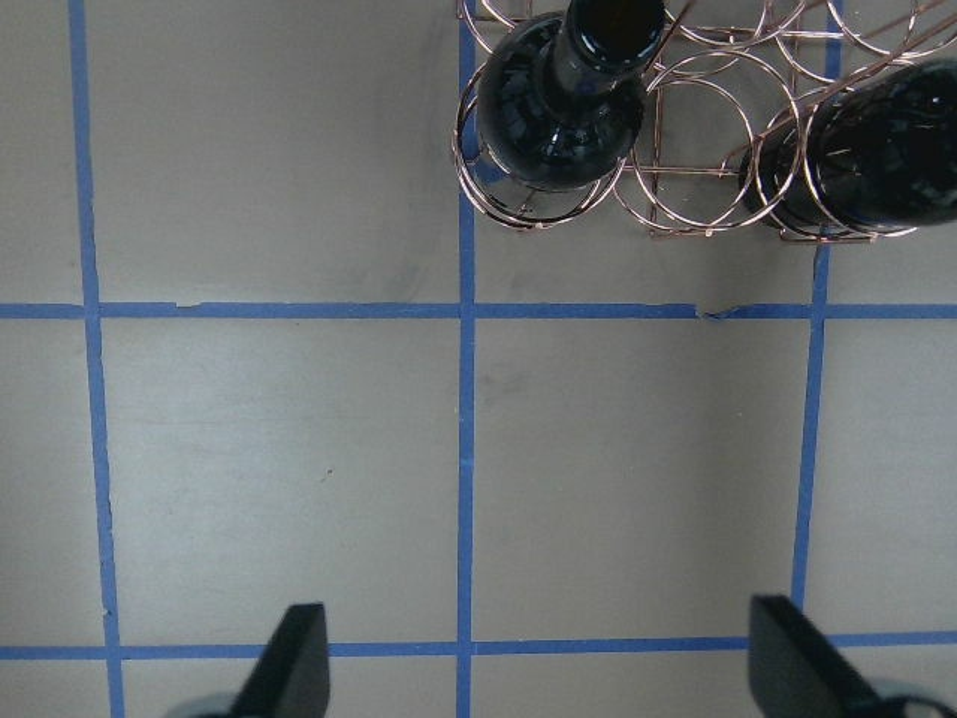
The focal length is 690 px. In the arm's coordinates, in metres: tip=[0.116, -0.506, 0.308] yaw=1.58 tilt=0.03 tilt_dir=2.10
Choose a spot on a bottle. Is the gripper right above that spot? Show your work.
Bottle: at (559, 93)
Where the gripper would land: (487, 410)
Gap right in the picture ≈ 0.022 m
Gap up in the picture ≈ 0.147 m
Picture right, in the arm's axes = (cos(yaw), sin(yaw)) = (cos(1.58), sin(1.58)) = (-0.009, 1.000)
Picture up, in the arm's axes = (-sin(yaw), cos(yaw)) = (-1.000, -0.009)
Move = gap right * picture right + gap up * picture up = 0.022 * (-0.009, 1.000) + 0.147 * (-1.000, -0.009) = (-0.147, 0.021) m
Target = tip + move = (0.116, -0.506) + (-0.147, 0.021) = (-0.031, -0.485) m
Distance to move = sqrt((-0.147)^2 + 0.021^2) = 0.148 m
Lined up (within 0.02 m)? 0.148 >= 0.02, so no
